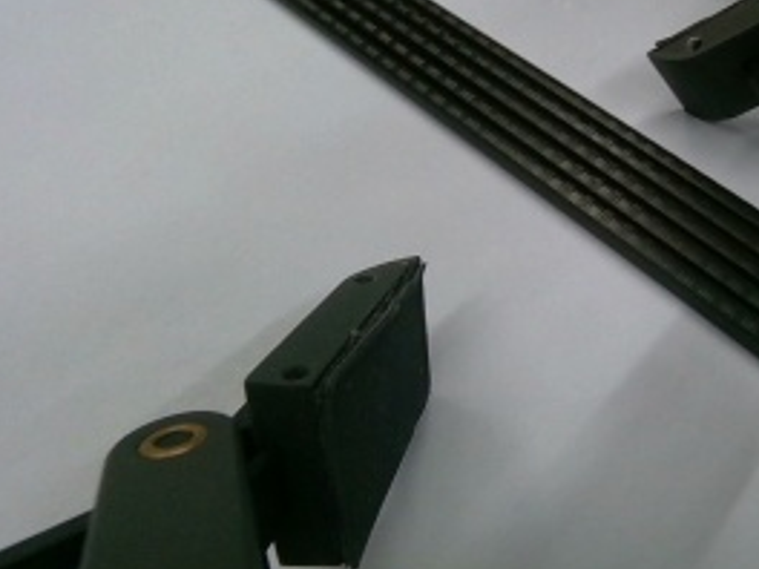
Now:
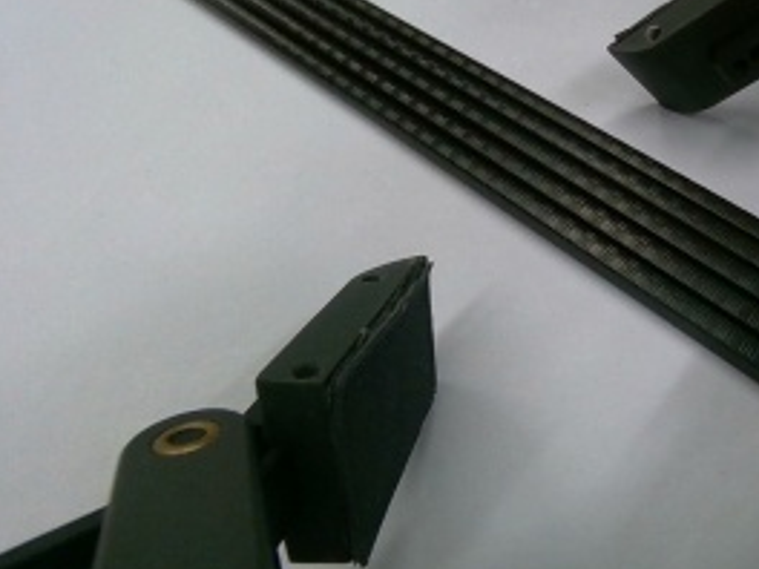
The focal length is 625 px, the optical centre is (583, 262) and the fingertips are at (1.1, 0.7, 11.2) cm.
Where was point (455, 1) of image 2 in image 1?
out of view
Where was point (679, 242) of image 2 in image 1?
[705, 236]
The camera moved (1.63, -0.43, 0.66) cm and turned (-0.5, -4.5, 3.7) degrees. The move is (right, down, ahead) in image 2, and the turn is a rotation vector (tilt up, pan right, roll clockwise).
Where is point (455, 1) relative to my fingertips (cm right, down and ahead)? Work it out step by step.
Match in image 1: out of view, so can't triangulate
Depth by eye ~ 15.4 cm
Right of the camera = (x - centre x) * depth / focal length = (455 - 583) * 15.4 / 625 = -3.2 cm
Down from the camera = (y - centre y) * depth / focal length = (1 - 262) * 15.4 / 625 = -6.4 cm
Offset = (right, down, depth) - fingertips = (-3.2, -6.4, 15.4) - (1.1, 0.7, 11.2) = (-4.3, -7.1, 4.2) cm
Between the fingers? no
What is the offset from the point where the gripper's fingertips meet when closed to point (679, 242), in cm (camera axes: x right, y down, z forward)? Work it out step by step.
Match in image 1: (705, 236)
Lens distortion: small
With the camera's turn undone = (705, 236) rotated by (0.5, 4.5, -3.7) degrees = (755, 220)
Disparity in x = 755 - 679 = 76 px
Pixels from centre = 755 - 583 = 172 px
Depth = (focal length * move right - pixels from centre * move ahead) / disparity = (625 * 1.63 - 172 * 0.66) / 76 = (1018.75 - 113.52) / 76 = 905.23 / 76 = 11.9 cm
Right of the camera = (x - centre x) * depth / focal length = (679 - 583) * 11.9 / 625 = 1.8 cm
Down from the camera = (y - centre y) * depth / focal length = (242 - 262) * 11.9 / 625 = -0.4 cm
Offset = (right, down, depth) - fingertips = (1.8, -0.4, 11.9) - (1.1, 0.7, 11.2) = (0.7, -1.1, 0.7) cm
Between the fingers? maybe
